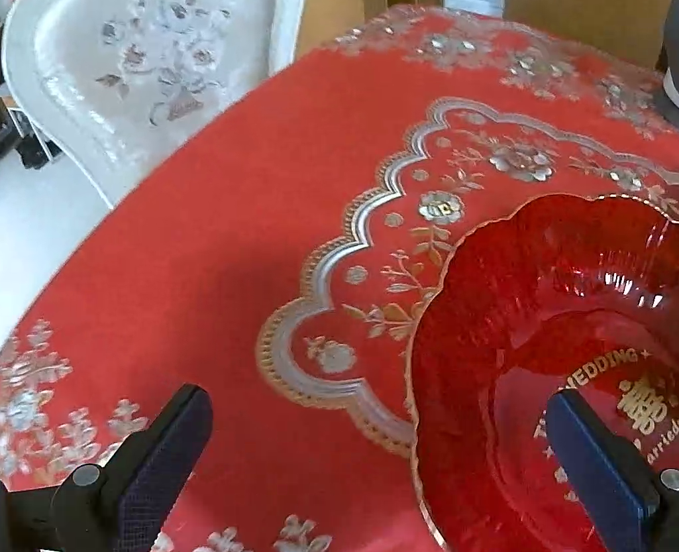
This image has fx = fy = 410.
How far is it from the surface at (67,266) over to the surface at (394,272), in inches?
8.8

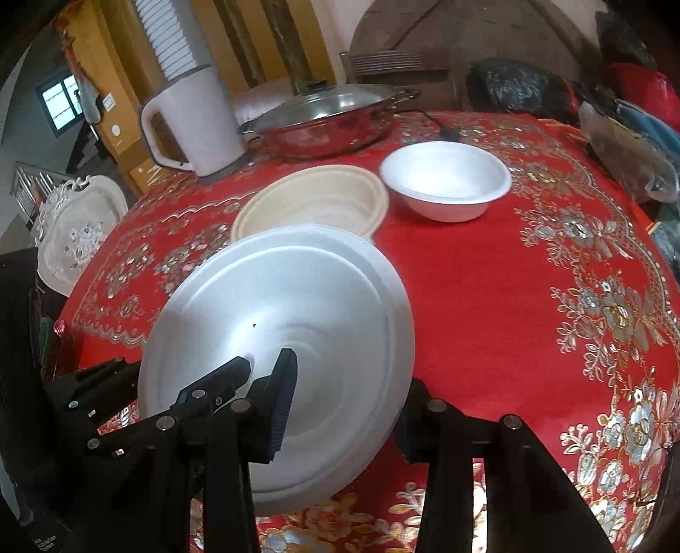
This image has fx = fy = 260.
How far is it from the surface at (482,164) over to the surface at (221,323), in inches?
11.4

